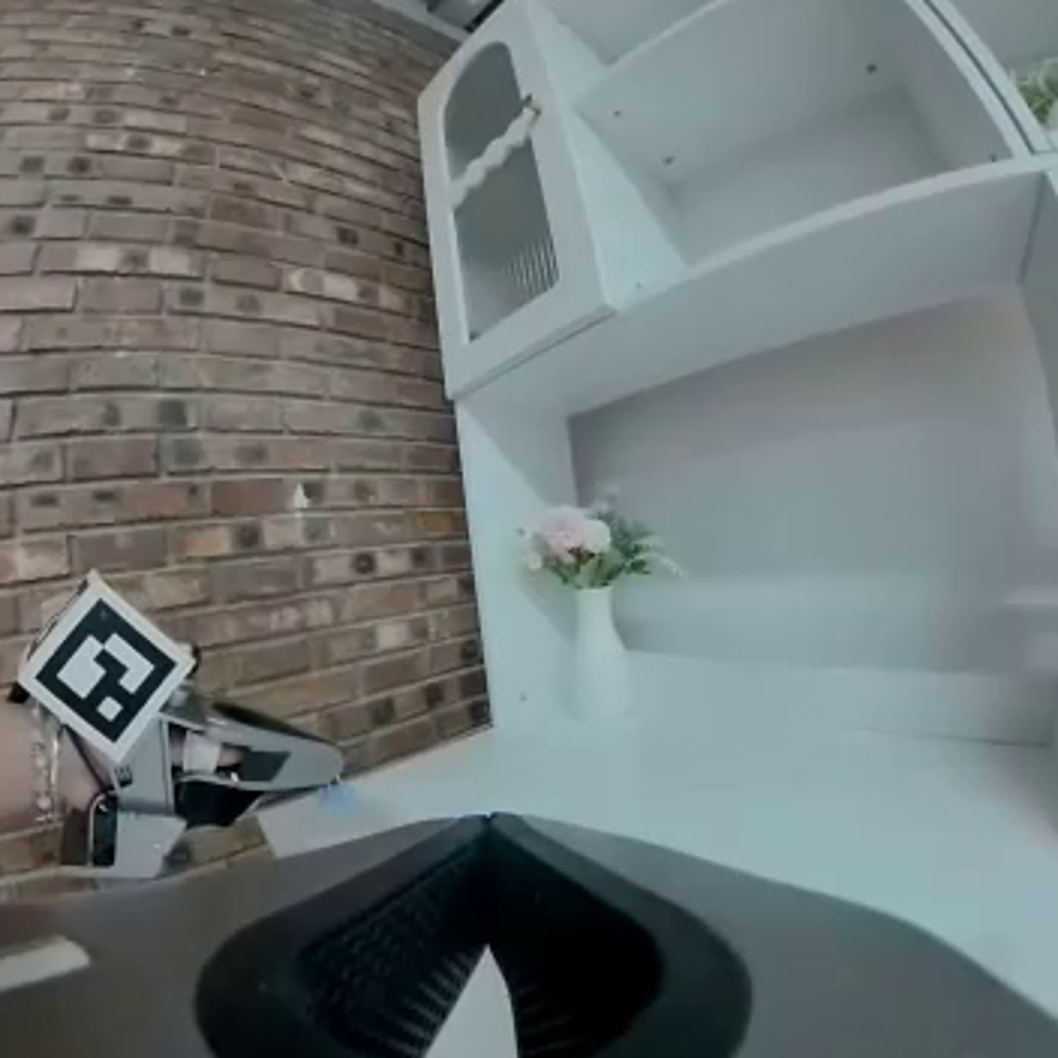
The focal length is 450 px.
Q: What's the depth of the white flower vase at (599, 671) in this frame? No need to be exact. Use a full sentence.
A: The camera depth at the white flower vase at (599, 671) is 65 centimetres.
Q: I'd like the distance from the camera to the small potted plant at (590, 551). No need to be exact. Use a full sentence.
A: The photo places the small potted plant at (590, 551) at a depth of 59 centimetres.
